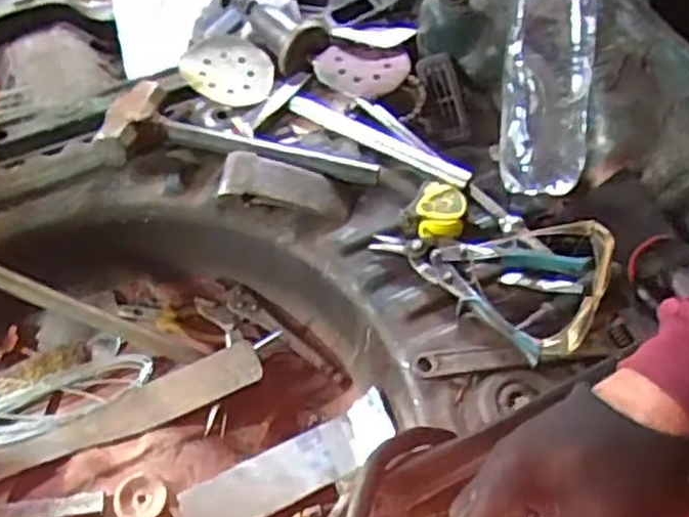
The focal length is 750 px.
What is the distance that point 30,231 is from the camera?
2.983ft

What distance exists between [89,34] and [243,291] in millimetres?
837

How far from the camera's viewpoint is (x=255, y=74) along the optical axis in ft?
3.410

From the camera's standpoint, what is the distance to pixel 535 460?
385 millimetres

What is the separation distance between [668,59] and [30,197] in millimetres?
777

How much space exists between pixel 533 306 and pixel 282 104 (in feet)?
1.343

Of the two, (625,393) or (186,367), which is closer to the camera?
(625,393)

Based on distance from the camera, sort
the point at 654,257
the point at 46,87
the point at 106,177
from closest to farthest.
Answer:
the point at 654,257 < the point at 106,177 < the point at 46,87

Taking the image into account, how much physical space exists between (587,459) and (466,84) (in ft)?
2.246

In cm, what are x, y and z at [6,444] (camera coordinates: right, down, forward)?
(-40.0, 22.0, 87.0)

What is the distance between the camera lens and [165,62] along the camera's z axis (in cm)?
175.5

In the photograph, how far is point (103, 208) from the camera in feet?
2.992

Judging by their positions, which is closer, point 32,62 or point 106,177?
point 106,177

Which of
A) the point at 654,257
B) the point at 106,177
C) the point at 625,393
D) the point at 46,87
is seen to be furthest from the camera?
the point at 46,87

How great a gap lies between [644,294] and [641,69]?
271 mm

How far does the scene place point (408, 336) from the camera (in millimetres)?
823

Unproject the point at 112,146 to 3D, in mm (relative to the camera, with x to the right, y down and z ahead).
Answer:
(-288, -138, 932)

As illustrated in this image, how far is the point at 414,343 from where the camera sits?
32.09 inches

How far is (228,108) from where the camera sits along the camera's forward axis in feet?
3.290

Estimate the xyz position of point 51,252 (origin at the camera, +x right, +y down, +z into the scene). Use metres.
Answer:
(-0.368, -0.008, 0.937)

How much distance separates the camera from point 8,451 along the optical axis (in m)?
0.865

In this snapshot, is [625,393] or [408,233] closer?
[625,393]

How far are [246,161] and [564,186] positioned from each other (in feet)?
1.253
